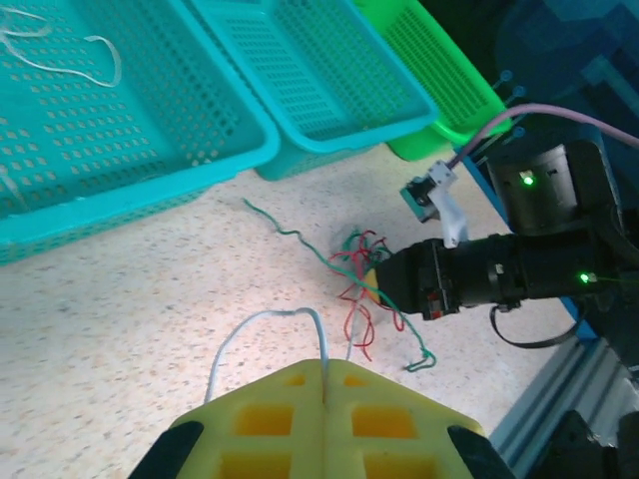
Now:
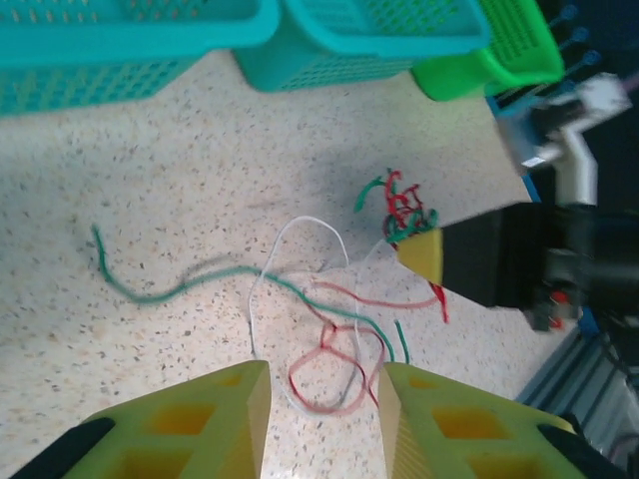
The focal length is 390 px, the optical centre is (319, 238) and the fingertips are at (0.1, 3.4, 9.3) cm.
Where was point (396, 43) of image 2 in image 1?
[364, 136]
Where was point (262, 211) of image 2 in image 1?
[282, 269]
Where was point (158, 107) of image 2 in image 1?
[200, 205]
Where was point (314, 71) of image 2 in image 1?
[307, 162]
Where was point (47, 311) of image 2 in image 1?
[148, 356]
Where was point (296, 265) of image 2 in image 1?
[313, 307]
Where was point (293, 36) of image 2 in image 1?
[289, 146]
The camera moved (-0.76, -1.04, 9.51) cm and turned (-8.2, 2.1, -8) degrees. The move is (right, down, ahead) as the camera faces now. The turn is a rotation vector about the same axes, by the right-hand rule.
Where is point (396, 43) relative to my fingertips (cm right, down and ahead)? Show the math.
Same point in image 1: (364, 136)
Lens distortion: small
With the camera's turn undone = (364, 136) rotated by (8.2, -2.1, 8) degrees = (370, 81)
Shift in y = 81 − 43 = 38 px
Pixels from centre = 81 − 238 = -157 px
Depth = (focal length × move down − pixels from centre × move ahead) ÷ shift = (390 × (-1.04) − (-157) × 9.51) ÷ 38 = (-405.6 − (-1493.07)) ÷ 38 = 1087.47 ÷ 38 = 28.6 cm
Right of the camera ≈ 5.7 cm
Down from the camera ≈ -14.5 cm
From the fingertips = (right, down, depth) − fingertips = (5.7, -14.5, 28.6) − (0.1, 3.4, 9.3) = (5.6, -17.9, 19.3) cm
If I closed now, would that point be between the fingertips? no
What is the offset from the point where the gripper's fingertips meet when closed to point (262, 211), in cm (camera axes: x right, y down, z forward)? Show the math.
Same point in image 1: (282, 269)
Lens distortion: small
With the camera's turn undone = (282, 269) rotated by (8.2, -2.1, 8) degrees = (267, 207)
Shift in x = 267 − 262 = 5 px, too small to triangulate
Depth by eye ≈ 29.1 cm
Right of the camera = (x − centre x) × depth ÷ focal length = (262 − 319) × 29.1 ÷ 390 = -4.3 cm
Down from the camera = (y − centre y) × depth ÷ focal length = (211 − 238) × 29.1 ÷ 390 = -2.0 cm
From the fingertips = (right, down, depth) − fingertips = (-4.3, -2.0, 29.1) − (0.1, 3.4, 9.3) = (-4.4, -5.4, 19.8) cm
If I closed now, would that point be between the fingertips? no
